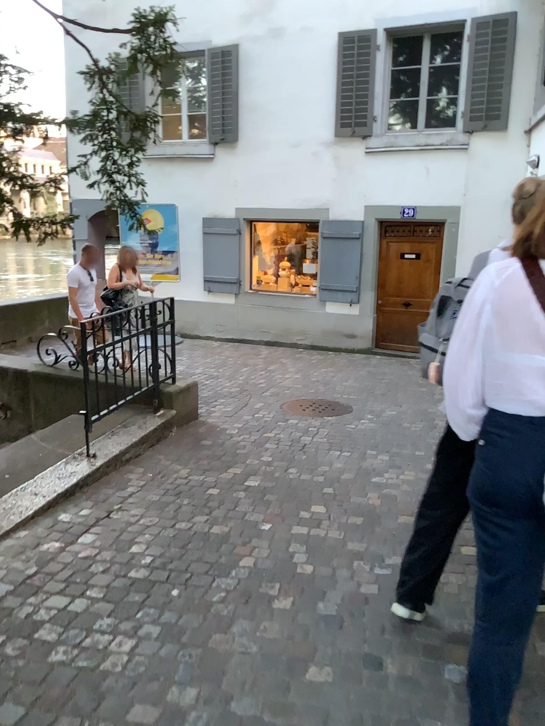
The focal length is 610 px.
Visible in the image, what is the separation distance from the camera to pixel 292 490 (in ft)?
12.5

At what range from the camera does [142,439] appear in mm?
4680

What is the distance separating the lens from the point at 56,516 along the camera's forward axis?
342cm

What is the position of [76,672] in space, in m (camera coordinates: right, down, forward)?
(-0.69, 1.12, 2.13)

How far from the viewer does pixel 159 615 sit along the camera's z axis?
249 cm

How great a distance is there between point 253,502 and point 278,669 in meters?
1.52

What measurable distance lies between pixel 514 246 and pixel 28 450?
12.3 ft

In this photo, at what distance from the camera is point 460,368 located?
1564 millimetres

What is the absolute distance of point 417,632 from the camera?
2.37 m

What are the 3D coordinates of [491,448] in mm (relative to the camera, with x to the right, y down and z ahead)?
(551, 234, 1517)

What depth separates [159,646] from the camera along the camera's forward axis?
89.9 inches

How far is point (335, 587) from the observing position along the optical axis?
2689 mm

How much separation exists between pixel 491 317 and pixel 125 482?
3.05 metres

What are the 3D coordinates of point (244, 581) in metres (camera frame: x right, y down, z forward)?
(-0.12, 1.03, 2.74)

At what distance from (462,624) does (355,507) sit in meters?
1.15

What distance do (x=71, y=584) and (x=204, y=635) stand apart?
74 cm

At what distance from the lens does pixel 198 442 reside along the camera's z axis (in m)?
4.84
